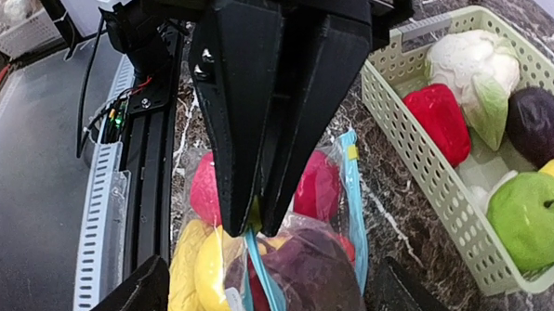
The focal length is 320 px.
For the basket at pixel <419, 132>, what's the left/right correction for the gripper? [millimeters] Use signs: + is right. 124
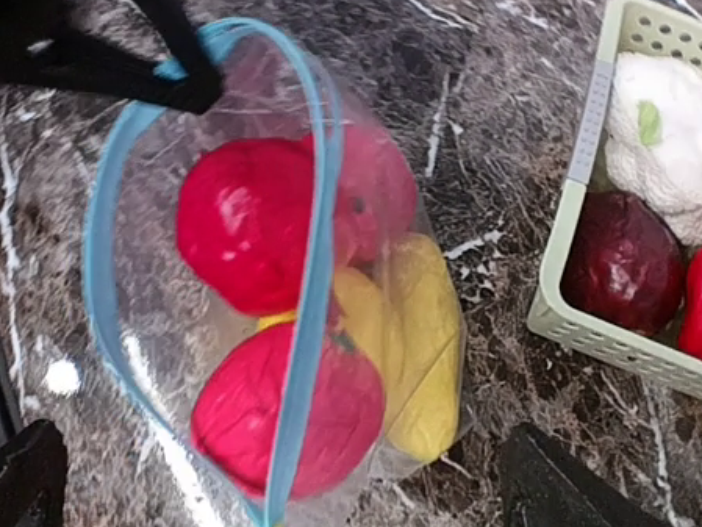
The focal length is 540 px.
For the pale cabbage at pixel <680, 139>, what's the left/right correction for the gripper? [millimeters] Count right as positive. 206
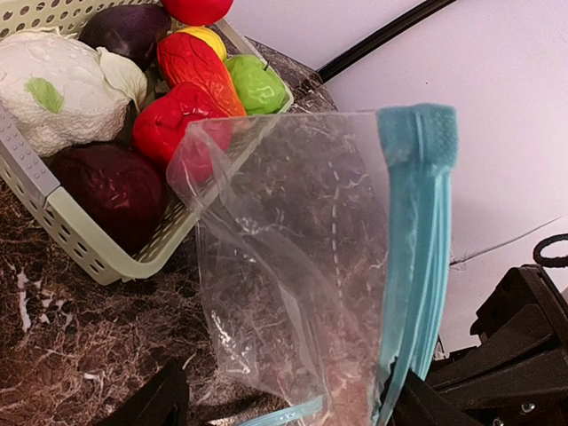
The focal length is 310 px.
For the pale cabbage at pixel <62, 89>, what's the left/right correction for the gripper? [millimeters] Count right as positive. -123
